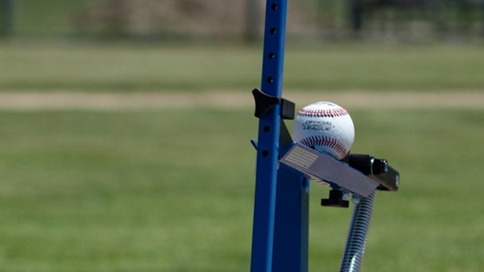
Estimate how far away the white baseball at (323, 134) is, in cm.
396.7
